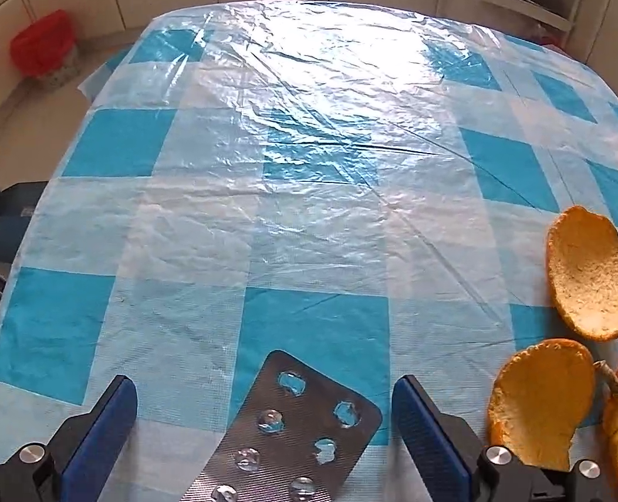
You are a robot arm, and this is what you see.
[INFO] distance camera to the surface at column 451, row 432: 8 centimeters
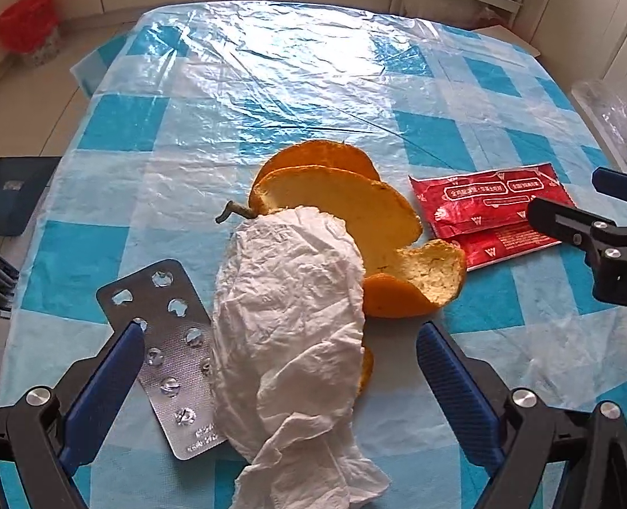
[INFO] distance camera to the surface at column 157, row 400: 13 centimeters
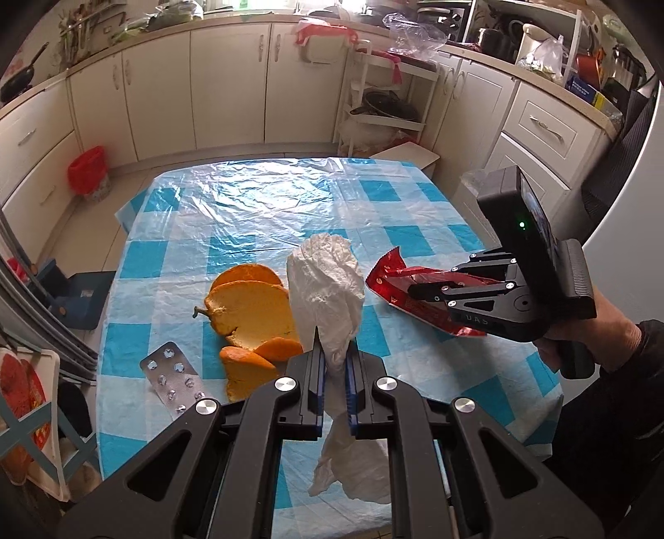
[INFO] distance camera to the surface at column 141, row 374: 17 centimeters
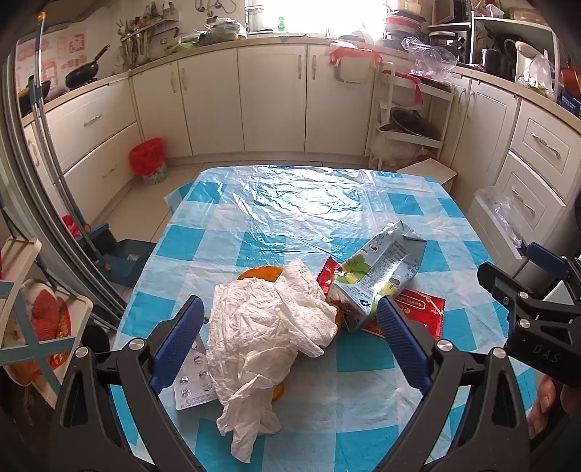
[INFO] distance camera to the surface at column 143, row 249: 83 centimeters
